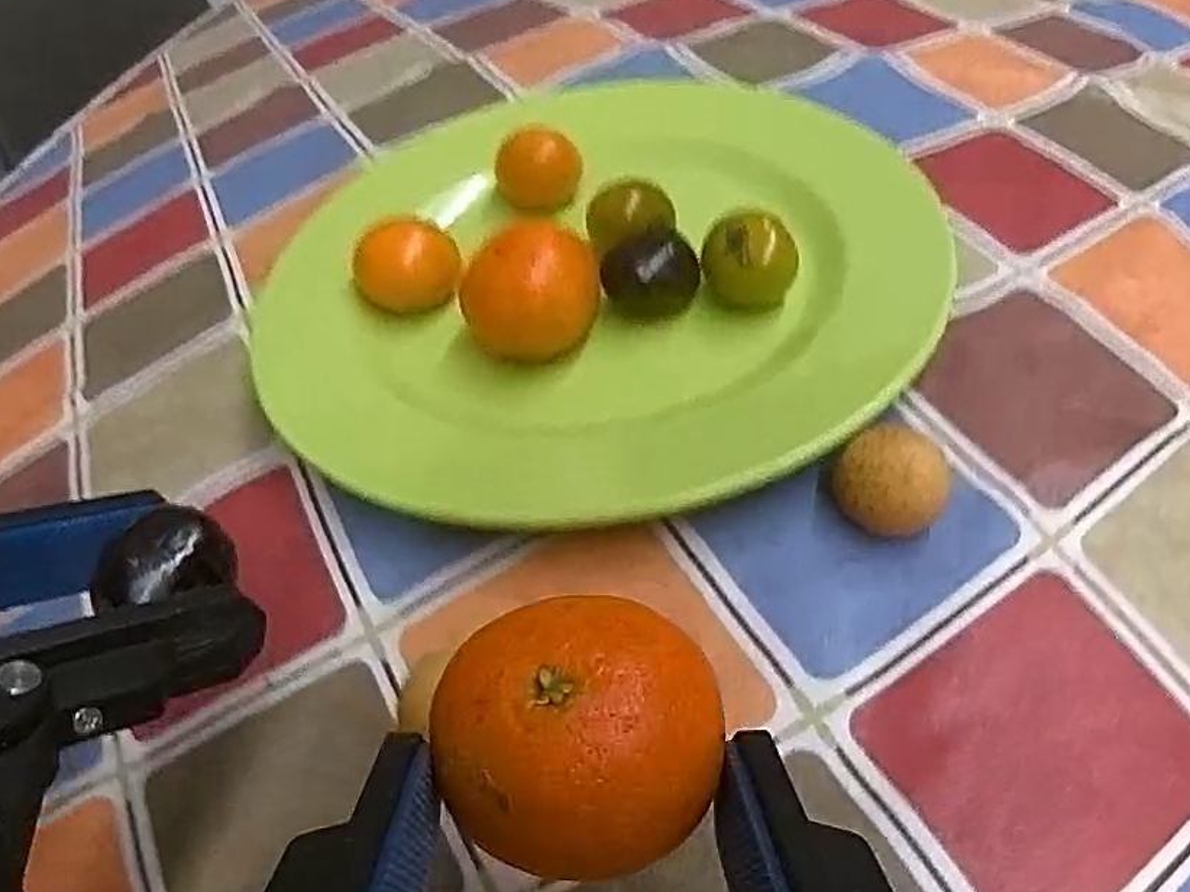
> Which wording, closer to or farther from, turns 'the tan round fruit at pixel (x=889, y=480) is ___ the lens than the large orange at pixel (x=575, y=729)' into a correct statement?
Farther from
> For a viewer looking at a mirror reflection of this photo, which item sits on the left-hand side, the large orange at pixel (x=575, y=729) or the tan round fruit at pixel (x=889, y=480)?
The tan round fruit
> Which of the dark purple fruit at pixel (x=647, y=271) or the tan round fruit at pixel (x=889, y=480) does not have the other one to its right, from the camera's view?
The tan round fruit
